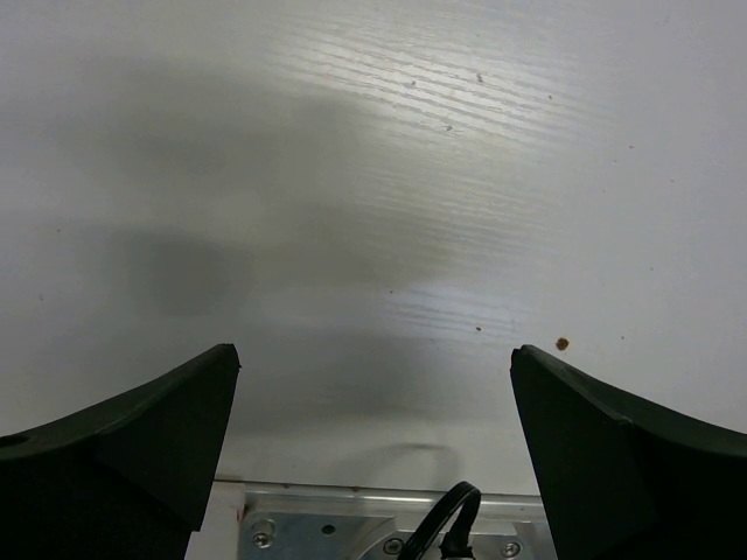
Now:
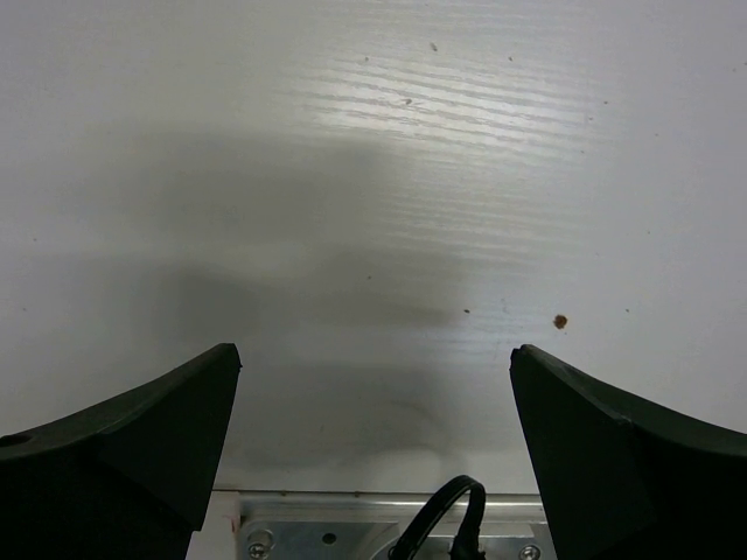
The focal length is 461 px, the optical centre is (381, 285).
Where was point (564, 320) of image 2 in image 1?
[566, 343]
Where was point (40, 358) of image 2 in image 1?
[52, 348]
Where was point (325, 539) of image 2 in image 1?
[324, 530]
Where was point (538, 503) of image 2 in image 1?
[525, 503]
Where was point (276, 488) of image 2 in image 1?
[279, 480]
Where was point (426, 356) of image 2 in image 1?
[435, 367]
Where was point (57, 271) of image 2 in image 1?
[77, 263]
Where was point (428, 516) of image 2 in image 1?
[434, 522]
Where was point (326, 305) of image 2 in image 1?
[345, 314]
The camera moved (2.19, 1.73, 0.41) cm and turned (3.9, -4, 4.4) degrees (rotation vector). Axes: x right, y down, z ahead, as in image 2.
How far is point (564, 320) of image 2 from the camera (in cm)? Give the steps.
In image 1: (566, 343)
Lens distortion: small
Without the rotation = (566, 343) rotated by (-3.9, 4, -4.4) degrees = (612, 361)
Shift in x = 612 - 564 = 48 px
Pixels from centre = 612 - 381 = 231 px
Depth = (focal length * move right - pixels from centre * move ahead) / shift = (461 * 2.19 - 231 * 0.41) / 48 = (1009.59 - 94.71) / 48 = 914.88 / 48 = 19.1 cm
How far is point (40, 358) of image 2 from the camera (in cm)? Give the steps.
In image 1: (52, 348)
Lens distortion: small
Without the rotation = (52, 348) rotated by (-3.9, 4, -4.4) degrees = (101, 400)
Shift in x = 101 - 40 = 61 px
Pixels from centre = 101 - 381 = -280 px
Depth = (focal length * move right - pixels from centre * move ahead) / shift = (461 * 2.19 - (-280) * 0.41) / 61 = (1009.59 - (-114.8)) / 61 = 1124.39 / 61 = 18.4 cm
